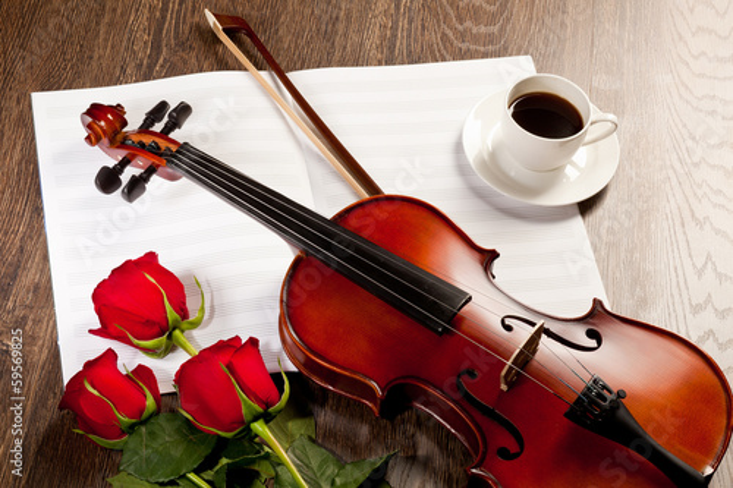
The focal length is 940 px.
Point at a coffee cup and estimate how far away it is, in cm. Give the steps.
Pixel: (549, 122)
Endpoints: (497, 131), (613, 115)
Size in pixels = sqrt((613 - 497)^2 + (131 - 115)^2) = 117 px
Physical size ≈ 9.7 cm
Distance from the camera = focal length * physical size / size in pixels = 940 * 9.7 / 117 = 77.9 cm
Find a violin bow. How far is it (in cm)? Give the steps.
Pixel: (346, 157)
Endpoints: (207, 9), (373, 194)
Size in pixels = sqrt((373 - 207)^2 + (194 - 9)^2) = 249 px
Physical size ≈ 21.6 cm
Distance from the camera = focal length * physical size / size in pixels = 940 * 21.6 / 249 = 81.5 cm
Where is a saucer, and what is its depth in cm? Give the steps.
Pixel: (535, 182)
Endpoints: (463, 139), (607, 183)
Size in pixels = sqrt((607 - 463)^2 + (183 - 139)^2) = 151 px
Physical size ≈ 13.0 cm
Distance from the camera = focal length * physical size / size in pixels = 940 * 13.0 / 151 = 80.9 cm
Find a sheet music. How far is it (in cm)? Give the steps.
Pixel: (292, 167)
Endpoints: (46, 216), (573, 207)
Size in pixels = sqrt((573 - 46)^2 + (216 - 207)^2) = 527 px
Physical size ≈ 46.1 cm
Distance from the camera = focal length * physical size / size in pixels = 940 * 46.1 / 527 = 82.2 cm
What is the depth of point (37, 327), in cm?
78.0
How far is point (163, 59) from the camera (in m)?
0.883
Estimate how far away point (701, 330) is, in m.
0.782
